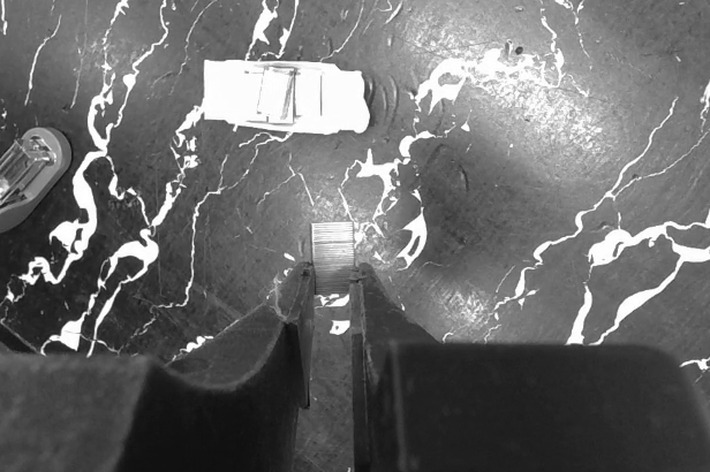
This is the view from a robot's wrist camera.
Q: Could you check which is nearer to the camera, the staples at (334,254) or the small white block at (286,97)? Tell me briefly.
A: The closer one is the staples.
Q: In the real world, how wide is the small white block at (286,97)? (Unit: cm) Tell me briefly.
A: About 3.2 centimetres.
